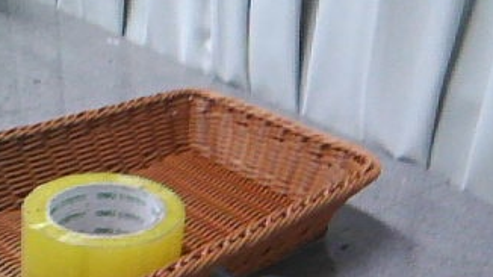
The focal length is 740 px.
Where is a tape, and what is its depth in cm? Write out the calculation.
Position in the image: (80, 236)
Endpoints: (21, 239), (182, 239)
Apparent size = 182 − 21 = 161 px
True size ≈ 10.3 cm
Depth = focal length × true size / apparent size = 740 × 10.3 / 161 = 47.3 cm
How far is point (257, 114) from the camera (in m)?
0.690
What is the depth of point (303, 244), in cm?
60.0
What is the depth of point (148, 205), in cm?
53.2
